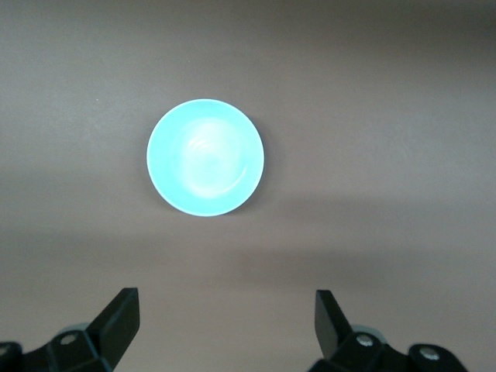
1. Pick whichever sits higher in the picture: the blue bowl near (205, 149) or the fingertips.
the blue bowl near (205, 149)
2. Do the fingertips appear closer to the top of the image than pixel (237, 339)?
yes
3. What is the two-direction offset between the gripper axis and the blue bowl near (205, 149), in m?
left: 0.037, up: 0.082
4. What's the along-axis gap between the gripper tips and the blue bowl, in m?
0.187
